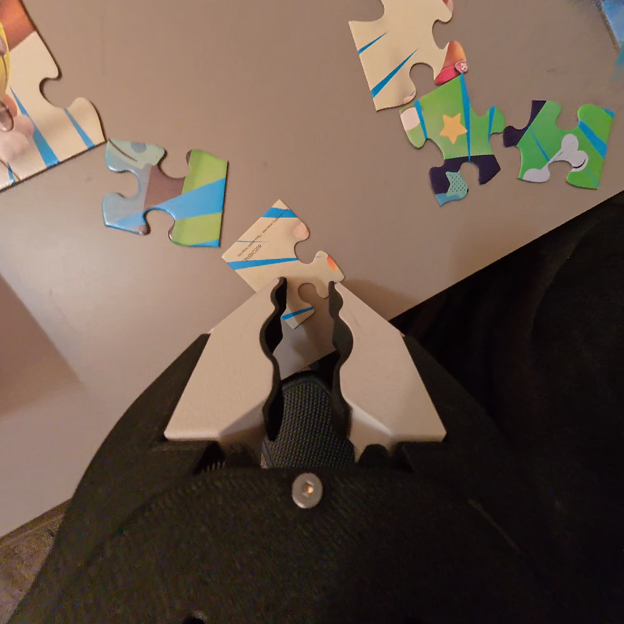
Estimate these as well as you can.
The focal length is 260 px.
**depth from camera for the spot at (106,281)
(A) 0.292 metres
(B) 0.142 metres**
B

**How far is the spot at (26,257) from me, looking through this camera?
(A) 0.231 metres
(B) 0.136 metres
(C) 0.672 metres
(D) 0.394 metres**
B

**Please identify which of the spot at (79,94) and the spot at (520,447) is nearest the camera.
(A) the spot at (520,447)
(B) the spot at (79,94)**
B

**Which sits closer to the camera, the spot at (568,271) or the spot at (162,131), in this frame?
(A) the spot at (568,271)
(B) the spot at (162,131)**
B

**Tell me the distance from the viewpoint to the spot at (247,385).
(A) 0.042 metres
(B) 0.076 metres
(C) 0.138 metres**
B

